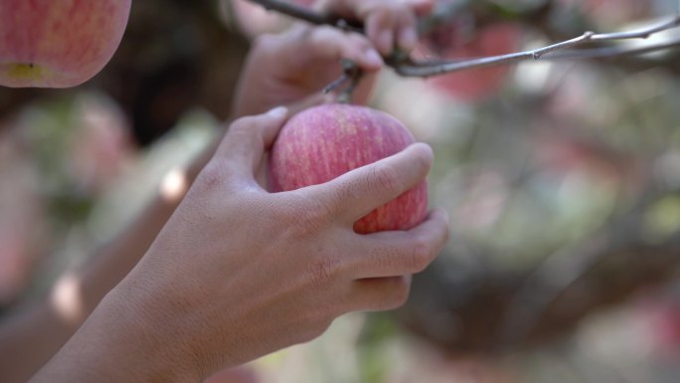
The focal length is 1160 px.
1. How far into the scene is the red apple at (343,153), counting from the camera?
I'd estimate 551 mm.
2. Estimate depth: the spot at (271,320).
Estimated at 512 mm.
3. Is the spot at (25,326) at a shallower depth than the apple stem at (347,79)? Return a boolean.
False
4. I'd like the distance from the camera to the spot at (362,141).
The camera is 553 mm from the spot at (362,141).
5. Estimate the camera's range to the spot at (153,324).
Somewhere near 493 mm.
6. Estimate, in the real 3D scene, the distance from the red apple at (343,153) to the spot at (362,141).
Roughly 11 mm in a straight line.
